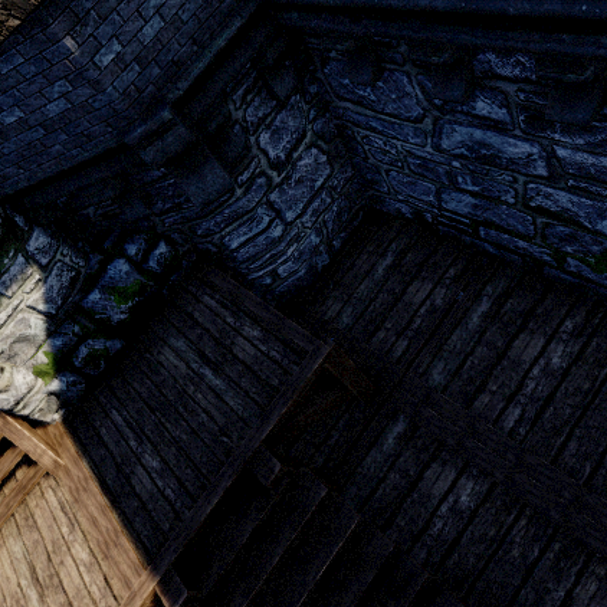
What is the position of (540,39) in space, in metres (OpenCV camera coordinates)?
(1.49, -1.71, 3.01)

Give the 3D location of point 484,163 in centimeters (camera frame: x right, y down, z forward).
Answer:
(192, -156, 518)

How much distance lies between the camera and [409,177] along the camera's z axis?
640cm

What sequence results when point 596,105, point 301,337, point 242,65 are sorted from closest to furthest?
point 596,105 < point 242,65 < point 301,337

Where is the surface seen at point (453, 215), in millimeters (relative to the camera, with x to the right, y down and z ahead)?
(2013, -1263, 6580)

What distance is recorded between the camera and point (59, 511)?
5.34 metres

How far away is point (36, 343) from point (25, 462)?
166cm

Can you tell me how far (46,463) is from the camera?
217 inches

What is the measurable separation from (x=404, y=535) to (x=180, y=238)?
4.54 meters

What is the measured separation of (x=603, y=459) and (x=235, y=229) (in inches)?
192

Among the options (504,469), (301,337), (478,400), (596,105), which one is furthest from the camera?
(478,400)

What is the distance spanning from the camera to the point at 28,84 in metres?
3.24

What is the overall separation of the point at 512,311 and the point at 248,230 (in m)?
3.66

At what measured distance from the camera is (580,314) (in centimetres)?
627

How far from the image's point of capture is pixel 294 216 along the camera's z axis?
6.66 meters

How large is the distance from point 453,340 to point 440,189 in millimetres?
2045

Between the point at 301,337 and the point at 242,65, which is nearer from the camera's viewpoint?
the point at 242,65

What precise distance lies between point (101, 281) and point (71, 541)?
295cm

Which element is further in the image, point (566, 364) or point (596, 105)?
point (566, 364)

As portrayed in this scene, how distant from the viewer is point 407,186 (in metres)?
6.63

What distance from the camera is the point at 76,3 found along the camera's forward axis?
2919mm

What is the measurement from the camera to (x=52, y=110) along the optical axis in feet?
11.4

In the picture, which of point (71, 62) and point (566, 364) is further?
point (566, 364)
